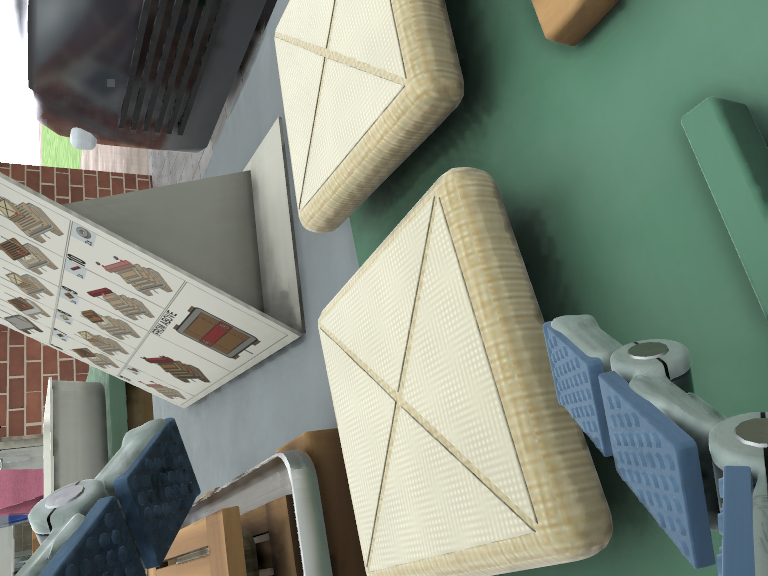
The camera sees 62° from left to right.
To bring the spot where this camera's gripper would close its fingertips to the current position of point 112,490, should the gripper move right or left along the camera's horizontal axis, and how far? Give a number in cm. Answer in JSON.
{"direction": "left", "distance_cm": 5.8}

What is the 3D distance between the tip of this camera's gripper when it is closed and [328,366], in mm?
174

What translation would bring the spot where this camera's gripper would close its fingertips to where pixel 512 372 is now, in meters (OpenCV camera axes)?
(0.048, -0.008, 0.050)

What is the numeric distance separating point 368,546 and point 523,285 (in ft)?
0.493

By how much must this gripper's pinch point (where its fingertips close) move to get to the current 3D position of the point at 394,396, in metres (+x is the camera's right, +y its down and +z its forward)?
(0.009, 0.011, 0.113)

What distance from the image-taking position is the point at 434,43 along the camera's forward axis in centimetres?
27.1

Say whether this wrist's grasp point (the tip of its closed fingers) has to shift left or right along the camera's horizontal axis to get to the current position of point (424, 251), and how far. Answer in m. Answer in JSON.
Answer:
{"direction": "right", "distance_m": 0.021}

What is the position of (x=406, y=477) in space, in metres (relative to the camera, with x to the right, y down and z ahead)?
(0.010, 0.080, 0.269)

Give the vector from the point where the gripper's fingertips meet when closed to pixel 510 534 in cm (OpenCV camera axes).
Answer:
(4.6, 4.5, 4.6)

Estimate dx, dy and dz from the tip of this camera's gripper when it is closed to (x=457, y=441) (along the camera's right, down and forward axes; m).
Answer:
(0.032, 0.020, 0.072)

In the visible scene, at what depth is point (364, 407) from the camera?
302 mm

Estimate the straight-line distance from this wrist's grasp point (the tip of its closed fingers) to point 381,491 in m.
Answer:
0.135

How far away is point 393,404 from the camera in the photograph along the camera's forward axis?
27.9 centimetres

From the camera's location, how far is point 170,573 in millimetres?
486

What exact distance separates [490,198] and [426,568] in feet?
0.495

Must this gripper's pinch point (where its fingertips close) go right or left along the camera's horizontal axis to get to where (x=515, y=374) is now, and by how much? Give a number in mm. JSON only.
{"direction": "right", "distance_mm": 49}

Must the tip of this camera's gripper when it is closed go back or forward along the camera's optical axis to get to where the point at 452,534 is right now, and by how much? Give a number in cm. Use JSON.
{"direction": "forward", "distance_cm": 7.4}

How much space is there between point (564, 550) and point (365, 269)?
0.154 metres

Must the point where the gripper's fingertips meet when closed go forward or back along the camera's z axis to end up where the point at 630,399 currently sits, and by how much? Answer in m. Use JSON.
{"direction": "back", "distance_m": 0.045}

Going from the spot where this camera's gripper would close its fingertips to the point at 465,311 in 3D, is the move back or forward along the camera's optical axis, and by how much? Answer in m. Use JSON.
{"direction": "forward", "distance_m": 0.068}
